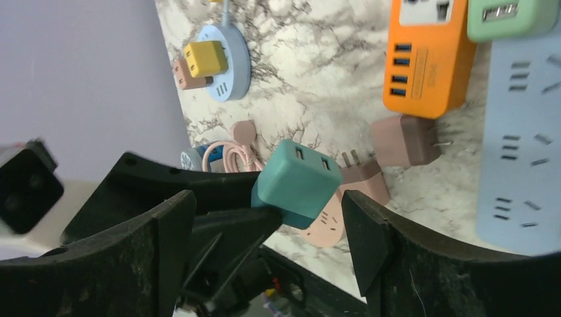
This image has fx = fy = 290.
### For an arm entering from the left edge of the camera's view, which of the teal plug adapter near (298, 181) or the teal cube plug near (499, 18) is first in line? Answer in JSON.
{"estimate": "the teal plug adapter"}

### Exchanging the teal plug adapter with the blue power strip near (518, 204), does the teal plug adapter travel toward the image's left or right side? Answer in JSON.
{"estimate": "right"}

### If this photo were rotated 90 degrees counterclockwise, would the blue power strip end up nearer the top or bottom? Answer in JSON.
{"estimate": "top"}

